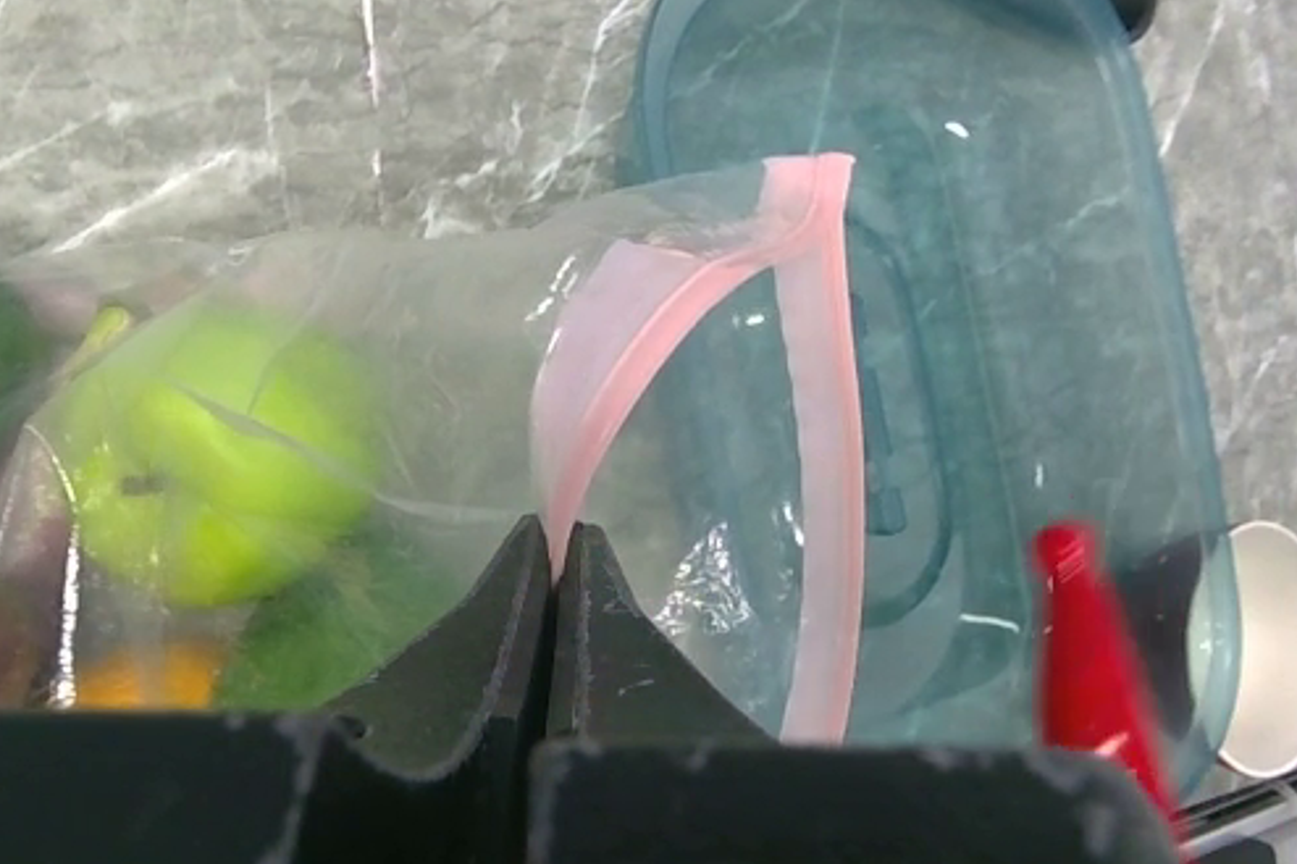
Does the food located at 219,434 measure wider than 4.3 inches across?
Nope
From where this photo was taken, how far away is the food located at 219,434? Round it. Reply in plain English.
The food located at 219,434 lies at roughly 10 inches from the camera.
